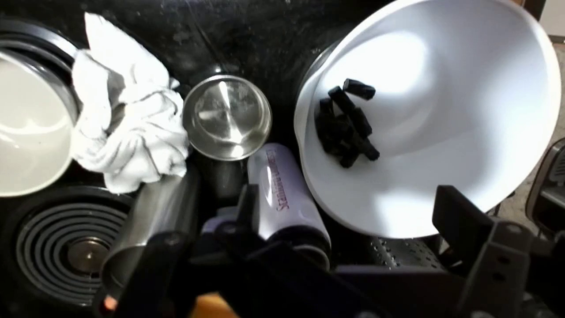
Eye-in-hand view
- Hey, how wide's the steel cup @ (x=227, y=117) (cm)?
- Around 10.7 centimetres, I'd say.
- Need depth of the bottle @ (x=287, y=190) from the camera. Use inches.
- I'd say 13.2 inches.
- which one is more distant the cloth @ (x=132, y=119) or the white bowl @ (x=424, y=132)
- That would be the white bowl.
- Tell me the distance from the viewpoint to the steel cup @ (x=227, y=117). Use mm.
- Close to 424 millimetres.
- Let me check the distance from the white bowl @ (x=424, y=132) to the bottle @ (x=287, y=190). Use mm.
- roughly 238 millimetres
